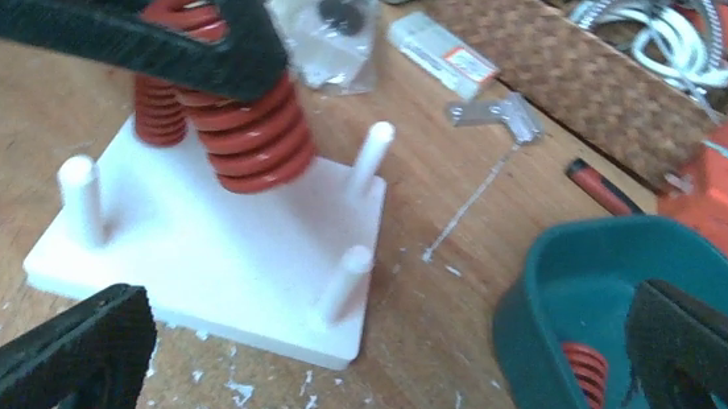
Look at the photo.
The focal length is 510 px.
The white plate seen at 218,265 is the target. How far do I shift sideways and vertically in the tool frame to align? left by 0.087 m, down by 0.105 m
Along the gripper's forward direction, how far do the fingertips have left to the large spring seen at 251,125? 0.042 m
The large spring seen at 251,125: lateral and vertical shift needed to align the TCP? left by 0.034 m, up by 0.017 m
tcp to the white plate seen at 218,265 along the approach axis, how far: 0.127 m
